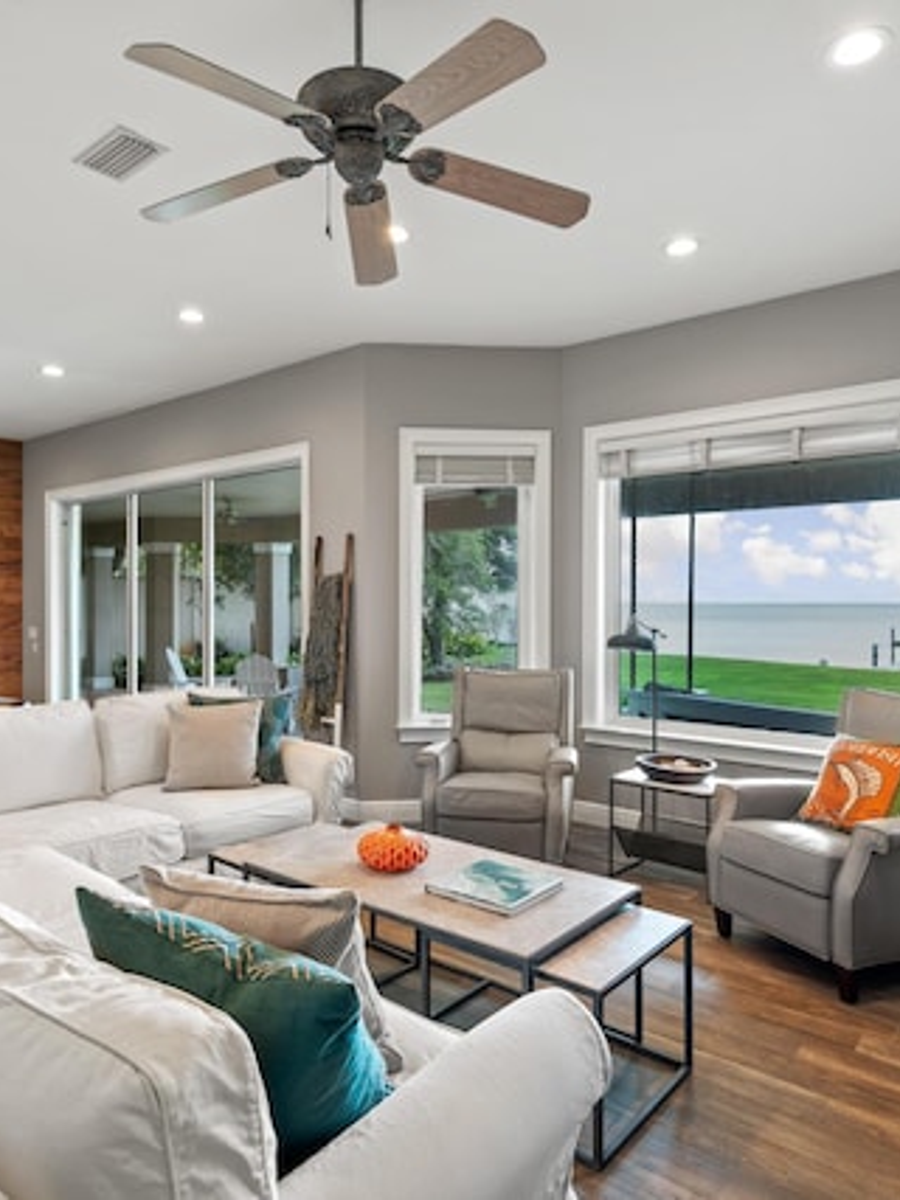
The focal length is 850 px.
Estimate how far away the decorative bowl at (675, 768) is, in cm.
382.7
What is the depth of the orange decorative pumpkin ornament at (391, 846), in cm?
268.2
